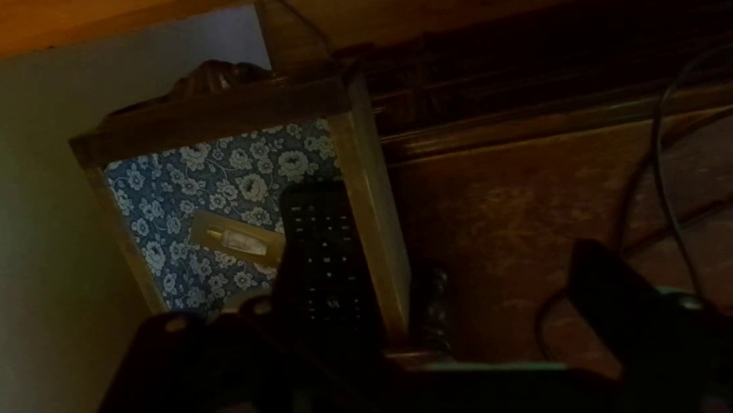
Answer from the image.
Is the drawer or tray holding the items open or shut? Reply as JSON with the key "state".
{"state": "open"}
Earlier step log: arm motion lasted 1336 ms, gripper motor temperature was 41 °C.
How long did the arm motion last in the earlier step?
The arm motion lasted 1336 ms.
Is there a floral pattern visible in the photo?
Yes, there is a floral pattern in the photo.
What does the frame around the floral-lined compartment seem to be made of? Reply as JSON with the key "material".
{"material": "wood"}
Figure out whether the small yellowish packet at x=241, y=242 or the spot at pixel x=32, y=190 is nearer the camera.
the small yellowish packet at x=241, y=242
